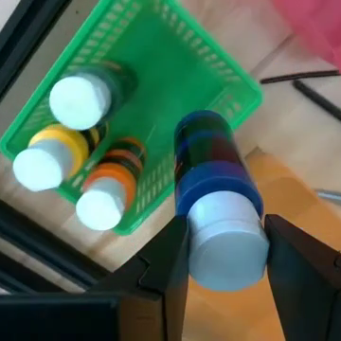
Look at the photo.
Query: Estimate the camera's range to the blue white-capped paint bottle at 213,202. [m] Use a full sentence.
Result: The camera sees the blue white-capped paint bottle at 213,202 at a depth of 0.100 m.
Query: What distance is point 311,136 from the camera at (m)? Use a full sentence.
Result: Point 311,136 has a depth from the camera of 0.262 m.
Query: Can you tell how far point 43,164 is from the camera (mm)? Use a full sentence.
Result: The camera is separated from point 43,164 by 175 mm.
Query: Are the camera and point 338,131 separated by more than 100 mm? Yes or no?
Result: yes
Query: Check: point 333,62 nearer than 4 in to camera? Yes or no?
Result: no
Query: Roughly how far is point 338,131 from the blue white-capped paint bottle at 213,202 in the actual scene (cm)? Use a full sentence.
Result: Going straight from point 338,131 to the blue white-capped paint bottle at 213,202 covers 21.4 cm.
